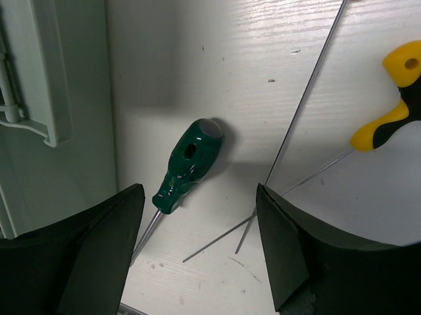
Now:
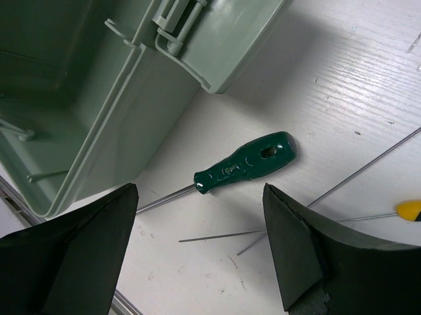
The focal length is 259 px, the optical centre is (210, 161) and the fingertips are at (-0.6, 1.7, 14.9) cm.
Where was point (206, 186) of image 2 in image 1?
[165, 207]
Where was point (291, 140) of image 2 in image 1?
[207, 126]
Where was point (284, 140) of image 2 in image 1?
[199, 131]
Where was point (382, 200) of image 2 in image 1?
[334, 139]
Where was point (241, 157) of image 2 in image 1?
[175, 167]
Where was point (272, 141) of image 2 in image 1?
[189, 137]
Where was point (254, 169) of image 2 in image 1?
[189, 172]
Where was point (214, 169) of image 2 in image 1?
[164, 186]
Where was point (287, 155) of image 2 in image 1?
[211, 143]
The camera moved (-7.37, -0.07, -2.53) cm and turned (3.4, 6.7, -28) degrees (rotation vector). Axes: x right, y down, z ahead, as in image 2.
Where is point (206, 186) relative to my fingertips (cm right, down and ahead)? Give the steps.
Same point in image 1: (165, 207)
Lens distortion: small
With the camera's turn undone = (165, 207) rotated by (-3.4, -6.7, 28) degrees = (113, 189)
Parallax in x = 113 − 206 = -93 px
Pixels from centre = 113 − 210 = -97 px
Depth = (focal length × move right − pixels from centre × move ahead) / parallax = (259 × (-7.37) − (-97) × (-2.53)) / (-93) = (-1908.83 − 245.41) / (-93) = -2154.24 / (-93) = 23.2 cm
Right of the camera = (x − centre x) × depth / focal length = (206 − 210) × 23.2 / 259 = -0.4 cm
Down from the camera = (y − centre y) × depth / focal length = (186 − 161) × 23.2 / 259 = 2.2 cm
Offset = (right, down, depth) − fingertips = (-0.4, 2.2, 23.2) − (-0.6, 1.7, 14.9) = (0.2, 0.5, 8.3) cm
Would closing now pinch that exact spot? no
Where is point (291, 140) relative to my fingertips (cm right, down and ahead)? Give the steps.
Same point in image 1: (207, 126)
Lens distortion: small
With the camera's turn undone = (207, 126) rotated by (-3.4, -6.7, 28) degrees = (191, 136)
Parallax in x = 191 − 291 = -100 px
Pixels from centre = 191 − 210 = -19 px
Depth = (focal length × move right − pixels from centre × move ahead) / parallax = (259 × (-7.37) − (-19) × (-2.53)) / (-100) = (-1908.83 − 48.07) / (-100) = -1956.9 / (-100) = 19.6 cm
Right of the camera = (x − centre x) × depth / focal length = (291 − 210) × 19.6 / 259 = 6.1 cm
Down from the camera = (y − centre y) × depth / focal length = (140 − 161) × 19.6 / 259 = -1.6 cm
Offset = (right, down, depth) − fingertips = (6.1, -1.6, 19.6) − (-0.6, 1.7, 14.9) = (6.7, -3.3, 4.7) cm
Would closing now pinch that exact spot? no
